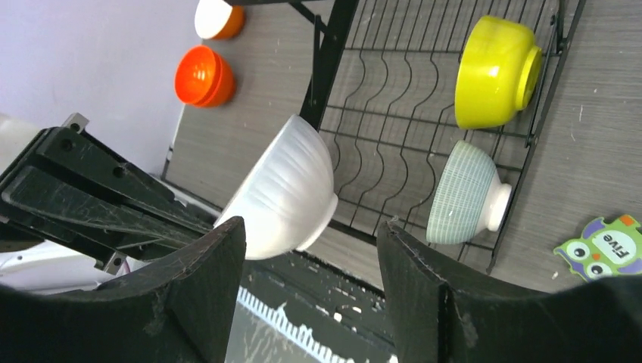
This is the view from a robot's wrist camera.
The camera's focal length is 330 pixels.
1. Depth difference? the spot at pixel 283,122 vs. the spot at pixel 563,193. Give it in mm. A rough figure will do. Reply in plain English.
Just about 236 mm.
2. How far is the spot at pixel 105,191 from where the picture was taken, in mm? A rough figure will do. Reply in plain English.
It's about 207 mm away.
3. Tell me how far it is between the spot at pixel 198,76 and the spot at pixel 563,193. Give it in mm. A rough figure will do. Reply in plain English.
Looks like 606 mm.
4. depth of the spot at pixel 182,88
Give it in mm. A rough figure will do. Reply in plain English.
About 632 mm from the camera.
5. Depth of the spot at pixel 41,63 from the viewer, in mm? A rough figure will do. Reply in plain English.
The depth is 600 mm.
